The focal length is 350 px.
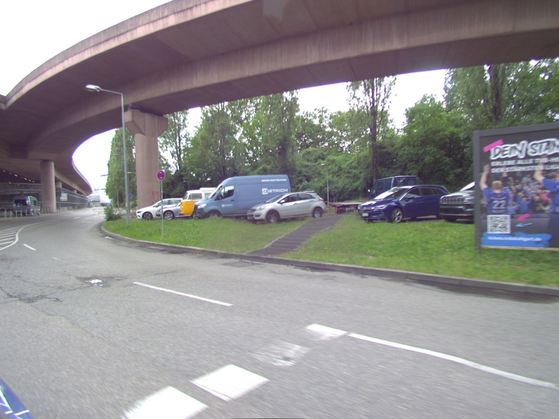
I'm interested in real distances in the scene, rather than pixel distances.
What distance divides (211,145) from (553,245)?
180 ft

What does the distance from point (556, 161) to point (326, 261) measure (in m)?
5.39

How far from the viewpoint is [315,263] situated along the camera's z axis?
8.78m

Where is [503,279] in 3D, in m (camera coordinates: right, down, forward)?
(4.05, 1.24, 6.42)

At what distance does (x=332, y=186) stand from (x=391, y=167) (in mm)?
6356

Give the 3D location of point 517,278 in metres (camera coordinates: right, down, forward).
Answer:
(4.28, 1.21, 6.39)

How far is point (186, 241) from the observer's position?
1340 centimetres

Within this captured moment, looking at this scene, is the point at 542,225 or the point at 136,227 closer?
the point at 542,225

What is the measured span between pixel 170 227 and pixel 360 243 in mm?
11053

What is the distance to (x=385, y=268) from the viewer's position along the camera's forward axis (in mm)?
7817

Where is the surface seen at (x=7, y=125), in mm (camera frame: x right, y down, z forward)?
(-35766, -10752, 44905)

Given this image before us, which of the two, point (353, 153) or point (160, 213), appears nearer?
point (160, 213)

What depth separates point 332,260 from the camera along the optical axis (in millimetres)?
8723

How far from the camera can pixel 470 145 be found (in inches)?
1185

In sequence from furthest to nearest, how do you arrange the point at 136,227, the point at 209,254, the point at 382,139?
the point at 382,139
the point at 136,227
the point at 209,254

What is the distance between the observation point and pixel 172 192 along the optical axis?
5863 cm

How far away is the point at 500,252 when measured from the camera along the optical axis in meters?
8.16

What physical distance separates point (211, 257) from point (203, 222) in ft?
22.8

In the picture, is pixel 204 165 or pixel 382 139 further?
pixel 204 165

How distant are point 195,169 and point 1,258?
38.0 metres

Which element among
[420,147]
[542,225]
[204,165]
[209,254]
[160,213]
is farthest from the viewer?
[204,165]

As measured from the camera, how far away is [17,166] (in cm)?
6589

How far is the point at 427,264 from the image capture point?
7.82m
